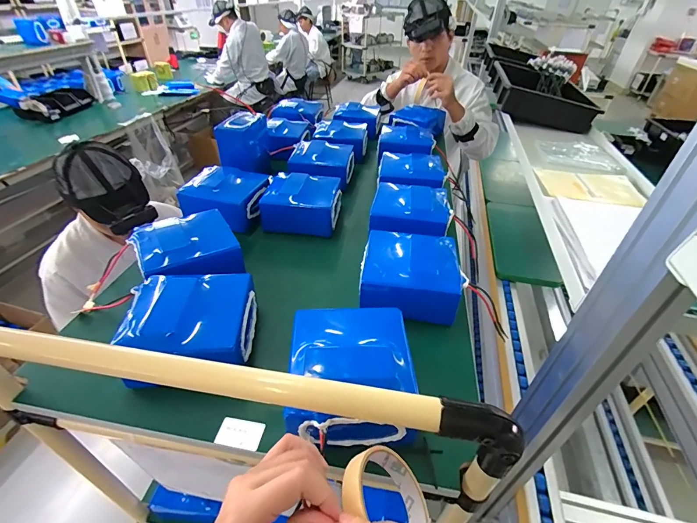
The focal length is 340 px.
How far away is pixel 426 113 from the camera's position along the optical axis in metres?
1.22

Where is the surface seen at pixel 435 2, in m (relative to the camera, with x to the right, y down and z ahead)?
(0.316, -0.945, 1.255)

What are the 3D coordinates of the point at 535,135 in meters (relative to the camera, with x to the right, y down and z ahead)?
(0.564, -0.378, 1.033)

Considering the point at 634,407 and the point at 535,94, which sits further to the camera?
the point at 634,407

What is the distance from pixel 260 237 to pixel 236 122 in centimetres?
31.8

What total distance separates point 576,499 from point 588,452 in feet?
1.52

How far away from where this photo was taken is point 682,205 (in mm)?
308

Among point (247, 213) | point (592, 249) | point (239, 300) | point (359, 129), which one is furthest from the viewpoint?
point (359, 129)

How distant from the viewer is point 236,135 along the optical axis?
0.84m

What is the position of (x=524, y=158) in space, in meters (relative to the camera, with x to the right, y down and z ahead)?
(0.434, -0.254, 0.849)

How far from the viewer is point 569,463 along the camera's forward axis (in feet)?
3.77

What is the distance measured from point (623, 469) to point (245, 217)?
1377 millimetres

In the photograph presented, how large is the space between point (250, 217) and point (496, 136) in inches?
41.88

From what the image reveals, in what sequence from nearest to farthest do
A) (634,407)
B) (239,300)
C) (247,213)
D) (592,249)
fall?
(239,300)
(592,249)
(247,213)
(634,407)

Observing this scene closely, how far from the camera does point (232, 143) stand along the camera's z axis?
851mm

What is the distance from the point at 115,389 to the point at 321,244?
0.41 metres

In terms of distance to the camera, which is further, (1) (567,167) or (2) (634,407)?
(2) (634,407)

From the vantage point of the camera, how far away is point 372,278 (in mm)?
508

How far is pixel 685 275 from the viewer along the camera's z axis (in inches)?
10.99

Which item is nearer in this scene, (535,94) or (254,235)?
(254,235)

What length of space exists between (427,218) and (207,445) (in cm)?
49.8

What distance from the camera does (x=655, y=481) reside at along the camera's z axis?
3.474 ft

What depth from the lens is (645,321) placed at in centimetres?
34.9
